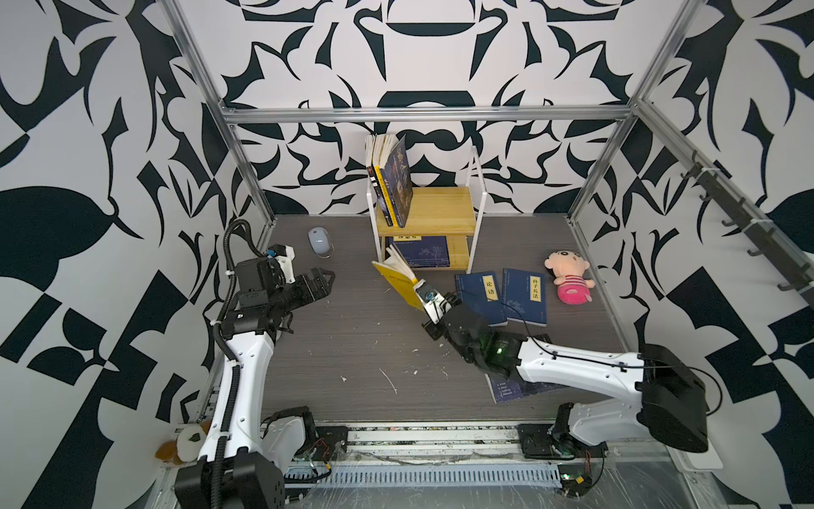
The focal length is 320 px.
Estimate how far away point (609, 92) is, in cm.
93.1
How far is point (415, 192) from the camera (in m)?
1.030
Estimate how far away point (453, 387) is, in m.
0.843
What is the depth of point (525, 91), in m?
0.934
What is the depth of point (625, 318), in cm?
101.1
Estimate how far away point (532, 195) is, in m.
1.229
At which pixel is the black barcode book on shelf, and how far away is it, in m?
(369, 140), 0.847 m
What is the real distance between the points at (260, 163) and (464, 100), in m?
0.712
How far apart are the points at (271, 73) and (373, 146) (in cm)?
36.4
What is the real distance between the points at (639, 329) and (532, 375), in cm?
62.1
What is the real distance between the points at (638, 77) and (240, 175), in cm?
125.5
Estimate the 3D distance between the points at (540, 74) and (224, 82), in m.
0.883
